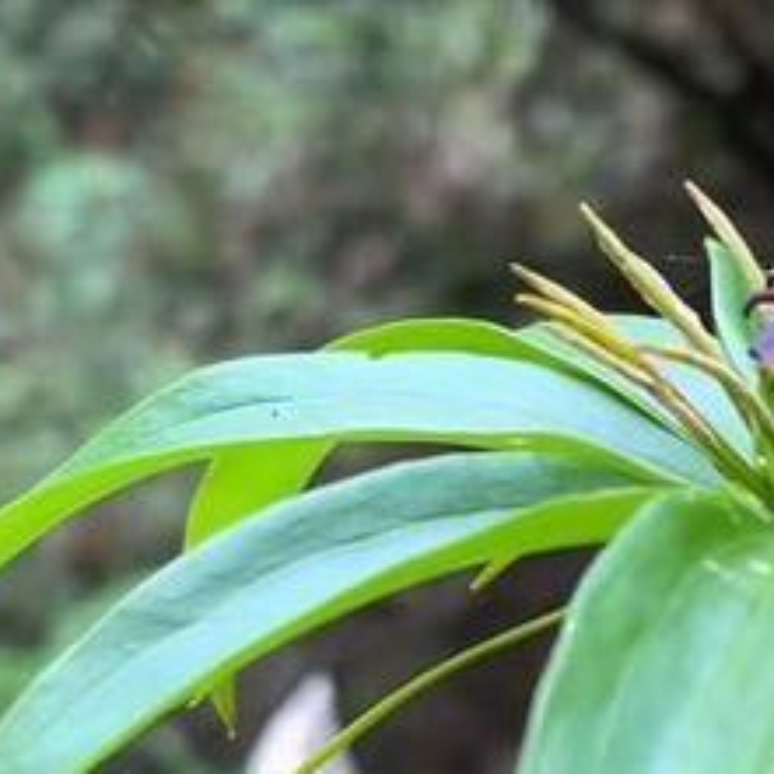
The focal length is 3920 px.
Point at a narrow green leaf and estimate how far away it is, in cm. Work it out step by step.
Location: (302, 460)
Edge pixels: (183, 548), (478, 320)
Size in the image = sqrt((478 - 183)**2 + (548 - 320)**2) = 373 px
True size ~ 3.3 cm
Distance = focal length * true size / size in the image = 3920 * 3.3 / 373 = 34.7 cm
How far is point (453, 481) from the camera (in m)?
0.31
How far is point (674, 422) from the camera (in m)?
0.32
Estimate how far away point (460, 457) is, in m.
0.32
